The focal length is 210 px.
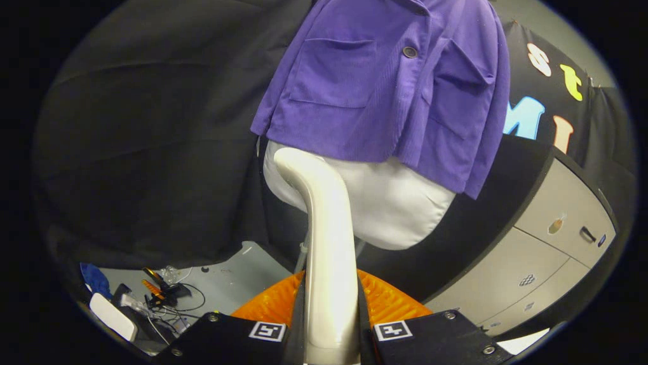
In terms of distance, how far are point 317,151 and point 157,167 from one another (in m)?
0.774

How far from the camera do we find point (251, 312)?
0.075 m

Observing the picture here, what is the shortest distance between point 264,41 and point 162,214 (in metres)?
1.026

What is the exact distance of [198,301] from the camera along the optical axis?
0.851 meters

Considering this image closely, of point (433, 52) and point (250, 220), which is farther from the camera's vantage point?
point (250, 220)

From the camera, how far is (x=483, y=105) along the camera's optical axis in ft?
0.724

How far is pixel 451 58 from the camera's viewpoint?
0.204 meters

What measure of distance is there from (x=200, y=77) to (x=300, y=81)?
0.607m

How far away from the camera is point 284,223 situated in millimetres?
1186

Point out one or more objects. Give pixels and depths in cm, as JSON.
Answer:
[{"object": "purple jacket", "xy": [387, 73], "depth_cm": 25.2}, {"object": "cream garment steamer", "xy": [324, 245], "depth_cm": 11.5}]

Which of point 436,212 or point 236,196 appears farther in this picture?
point 236,196

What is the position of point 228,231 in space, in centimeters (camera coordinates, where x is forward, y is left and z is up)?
(110.0, 56.1, -32.9)

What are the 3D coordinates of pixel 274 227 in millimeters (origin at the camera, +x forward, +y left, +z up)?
(1266, 313, -329)

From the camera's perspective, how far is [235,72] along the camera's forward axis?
2.280 feet

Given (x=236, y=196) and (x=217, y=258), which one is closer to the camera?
(x=236, y=196)

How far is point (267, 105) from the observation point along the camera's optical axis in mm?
365

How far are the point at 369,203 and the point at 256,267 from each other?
115.7 cm

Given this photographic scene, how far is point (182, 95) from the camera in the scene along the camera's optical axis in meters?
0.608
